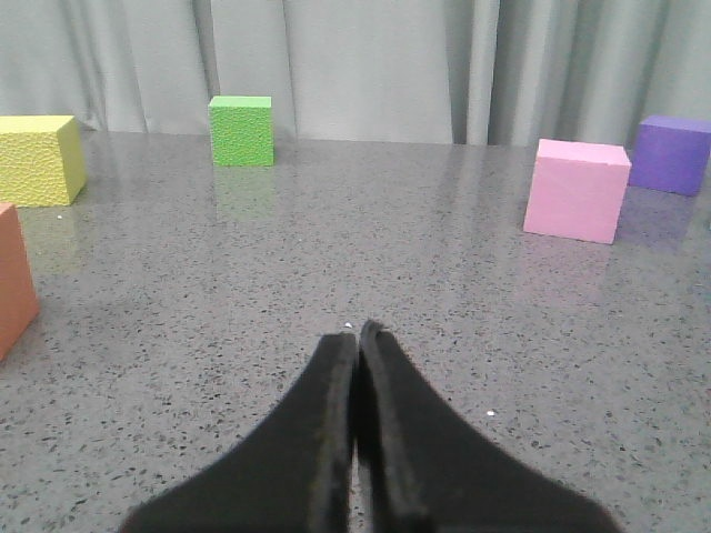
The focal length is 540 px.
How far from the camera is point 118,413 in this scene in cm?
22.3

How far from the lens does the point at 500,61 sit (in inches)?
26.73

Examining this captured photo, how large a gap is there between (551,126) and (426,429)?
70.0 cm

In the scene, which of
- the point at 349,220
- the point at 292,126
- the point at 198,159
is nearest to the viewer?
the point at 349,220

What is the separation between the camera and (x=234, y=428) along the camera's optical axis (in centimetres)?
21.7

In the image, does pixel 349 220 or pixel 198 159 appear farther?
pixel 198 159

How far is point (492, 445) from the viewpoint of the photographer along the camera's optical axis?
76 millimetres

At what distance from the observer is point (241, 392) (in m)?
0.237

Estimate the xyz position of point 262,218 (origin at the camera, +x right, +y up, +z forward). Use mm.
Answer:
(-74, 19, 427)

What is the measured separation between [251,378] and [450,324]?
0.109 metres

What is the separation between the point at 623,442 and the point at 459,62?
53.7 centimetres

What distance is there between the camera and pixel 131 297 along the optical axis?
31.0 cm

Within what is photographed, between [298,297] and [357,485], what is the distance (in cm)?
16.1

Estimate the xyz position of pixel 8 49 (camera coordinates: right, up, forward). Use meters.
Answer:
(-0.408, 0.226, 0.643)

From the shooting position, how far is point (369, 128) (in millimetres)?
680

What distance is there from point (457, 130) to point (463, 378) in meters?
0.492

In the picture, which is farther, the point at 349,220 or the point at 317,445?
the point at 349,220

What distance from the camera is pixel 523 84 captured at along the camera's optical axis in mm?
676

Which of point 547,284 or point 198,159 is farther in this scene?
point 198,159

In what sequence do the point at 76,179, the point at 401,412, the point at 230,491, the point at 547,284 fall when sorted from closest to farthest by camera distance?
the point at 230,491 → the point at 401,412 → the point at 547,284 → the point at 76,179

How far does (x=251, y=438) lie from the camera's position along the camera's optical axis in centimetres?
7.7

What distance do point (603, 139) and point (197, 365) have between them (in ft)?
1.992

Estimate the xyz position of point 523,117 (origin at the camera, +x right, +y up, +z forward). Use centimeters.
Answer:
(21.0, 15.7, 68.7)
